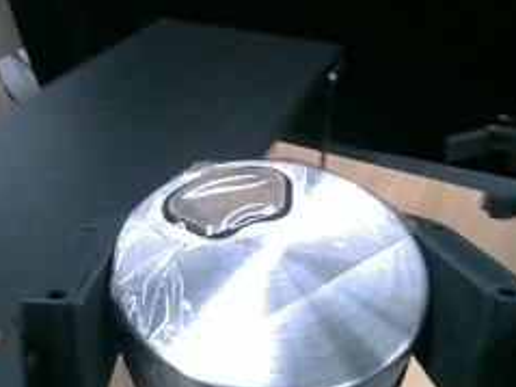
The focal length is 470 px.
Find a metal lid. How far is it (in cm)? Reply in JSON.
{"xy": [268, 279], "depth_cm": 8.0}
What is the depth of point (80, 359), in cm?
7.2
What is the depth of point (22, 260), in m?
0.225
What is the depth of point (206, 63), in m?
0.375
